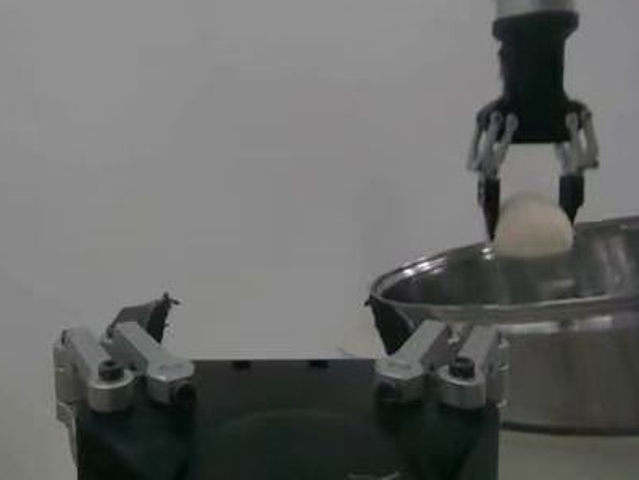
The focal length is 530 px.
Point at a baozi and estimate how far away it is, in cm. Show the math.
Location: (530, 227)
Edges: (534, 193), (534, 257)
Apparent span = 257 - 193 = 64 px
Actual span: about 5.5 cm
Distance = focal length * actual span / apparent span = 530 * 5.5 / 64 = 45.5 cm
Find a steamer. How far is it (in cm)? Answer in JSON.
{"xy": [596, 314], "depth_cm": 27.3}
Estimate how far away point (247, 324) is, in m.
0.693
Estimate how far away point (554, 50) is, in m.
0.425
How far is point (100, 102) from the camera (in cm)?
68.4
